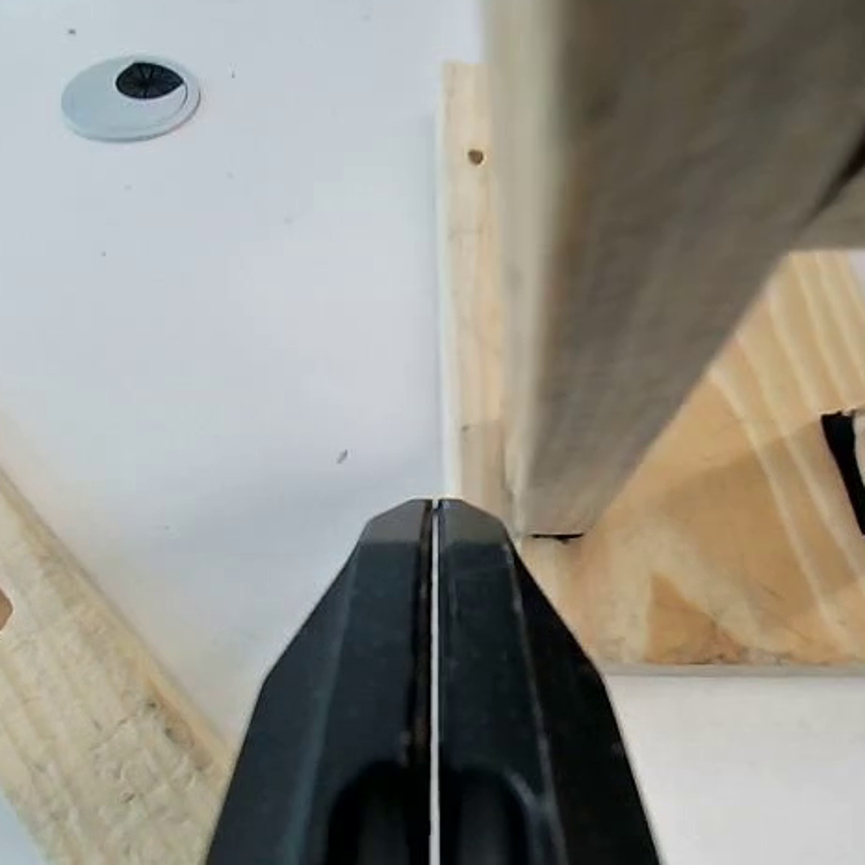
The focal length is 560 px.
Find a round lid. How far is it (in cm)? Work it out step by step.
Location: (129, 99)
Opposite edges: (62, 98), (199, 98)
Apparent span = 199 - 62 = 137 px
True span ≈ 6.6 cm
Distance = focal length × true span / apparent span = 560 × 6.6 / 137 = 27.0 cm
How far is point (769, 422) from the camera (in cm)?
15.7
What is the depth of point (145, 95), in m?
0.270
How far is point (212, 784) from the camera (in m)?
0.123
